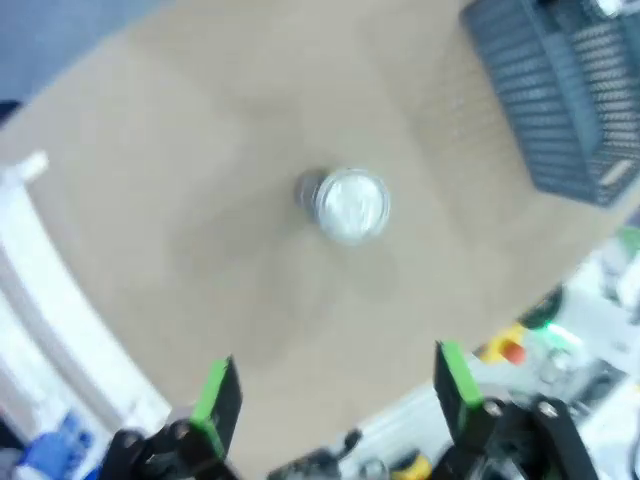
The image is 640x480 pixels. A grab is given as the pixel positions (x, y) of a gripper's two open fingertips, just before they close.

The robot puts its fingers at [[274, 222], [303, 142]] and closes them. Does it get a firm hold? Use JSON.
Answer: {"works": false, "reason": "misses"}

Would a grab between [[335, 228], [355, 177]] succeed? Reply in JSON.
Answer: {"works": false, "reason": "too_narrow"}

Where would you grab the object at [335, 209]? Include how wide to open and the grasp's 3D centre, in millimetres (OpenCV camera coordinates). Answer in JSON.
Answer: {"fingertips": [[329, 245], [361, 161]], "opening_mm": 76, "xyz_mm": [16, -47, 300]}

